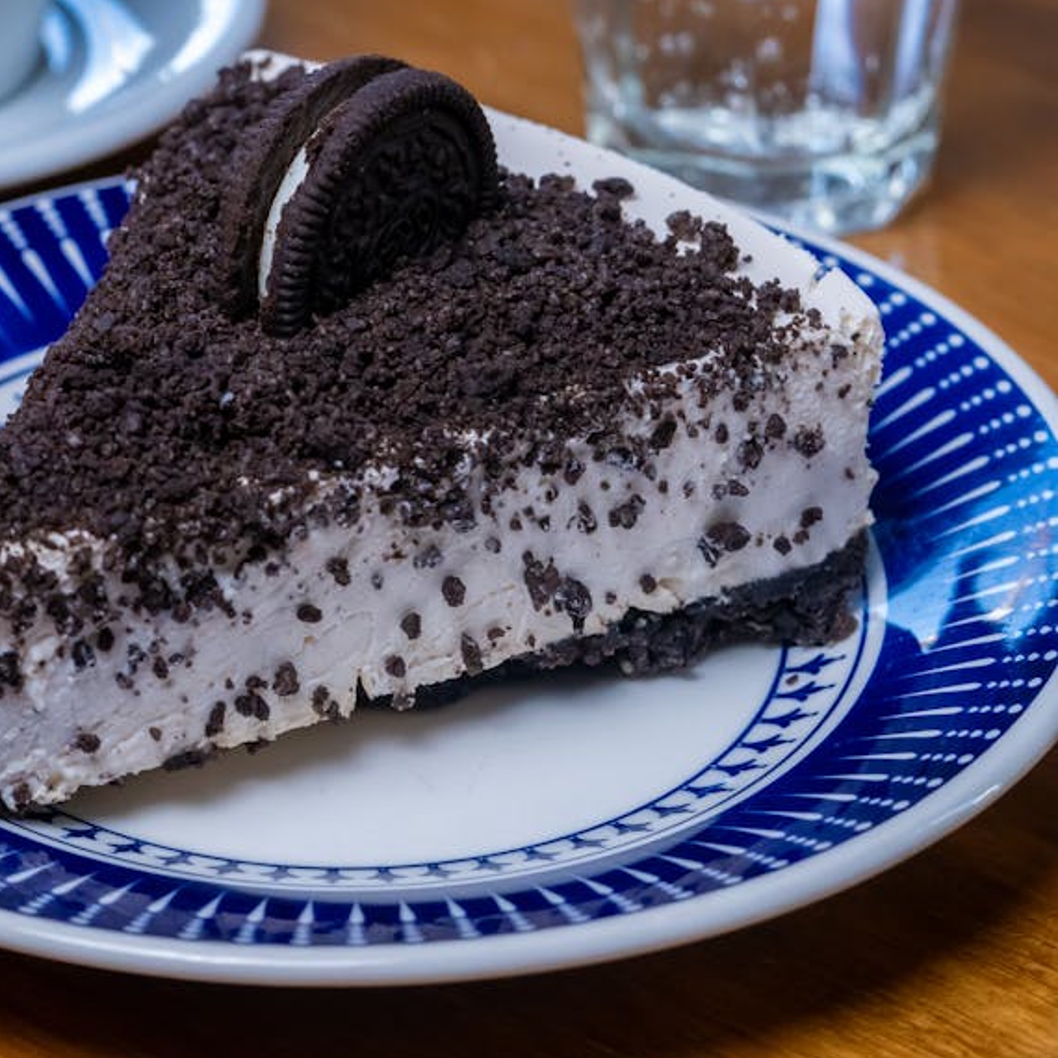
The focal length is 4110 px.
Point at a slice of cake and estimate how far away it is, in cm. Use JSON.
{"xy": [392, 435], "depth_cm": 45.1}
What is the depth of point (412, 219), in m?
0.474
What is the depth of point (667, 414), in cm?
46.2
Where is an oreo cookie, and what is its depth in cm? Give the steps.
Pixel: (364, 186)
Edges: (238, 303), (457, 84)
Apparent size = √((457 − 238)² + (303 − 84)²) = 310 px
Real size ≈ 3.5 cm
Depth = focal length × real size / apparent size = 4110 × 3.5 / 310 = 46.4 cm
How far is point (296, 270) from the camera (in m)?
0.462
